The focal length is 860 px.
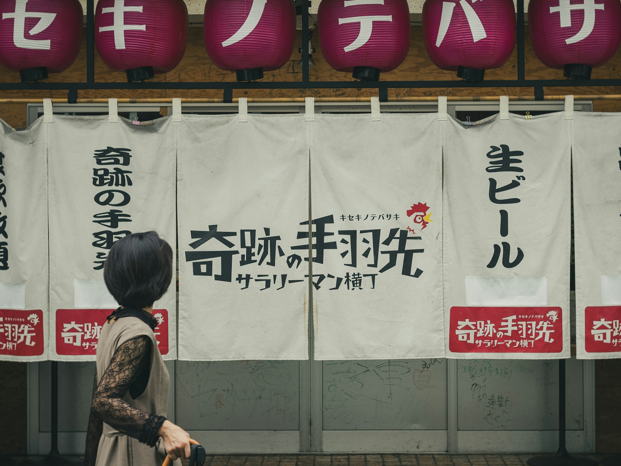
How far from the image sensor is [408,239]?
6741 mm

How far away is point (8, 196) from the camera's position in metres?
6.85

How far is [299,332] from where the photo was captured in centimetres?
678

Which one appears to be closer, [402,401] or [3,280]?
[3,280]

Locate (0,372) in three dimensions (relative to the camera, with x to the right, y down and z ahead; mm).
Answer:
(-3290, 1486, 9082)

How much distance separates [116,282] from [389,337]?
3081 millimetres

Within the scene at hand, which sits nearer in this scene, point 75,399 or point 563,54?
point 563,54

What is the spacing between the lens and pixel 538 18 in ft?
21.5

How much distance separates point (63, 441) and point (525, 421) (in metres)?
4.90

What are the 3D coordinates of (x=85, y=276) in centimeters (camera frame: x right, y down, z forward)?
(-179, 35, 681)

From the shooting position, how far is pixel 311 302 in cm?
693

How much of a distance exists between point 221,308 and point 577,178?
2975 mm

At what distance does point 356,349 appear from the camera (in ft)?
22.2

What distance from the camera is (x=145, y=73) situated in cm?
658

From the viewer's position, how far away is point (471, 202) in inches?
265

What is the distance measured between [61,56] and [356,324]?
309 centimetres

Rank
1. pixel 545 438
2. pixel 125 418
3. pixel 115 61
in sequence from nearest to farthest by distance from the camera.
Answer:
pixel 125 418 → pixel 115 61 → pixel 545 438

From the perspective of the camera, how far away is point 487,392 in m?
9.10

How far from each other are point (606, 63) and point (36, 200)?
19.5 ft

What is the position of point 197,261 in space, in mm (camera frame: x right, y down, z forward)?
(-898, 227, 6780)

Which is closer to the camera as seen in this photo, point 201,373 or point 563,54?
point 563,54

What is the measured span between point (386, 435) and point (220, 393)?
1.82 metres

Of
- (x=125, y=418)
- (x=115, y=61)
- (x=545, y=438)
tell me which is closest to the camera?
(x=125, y=418)
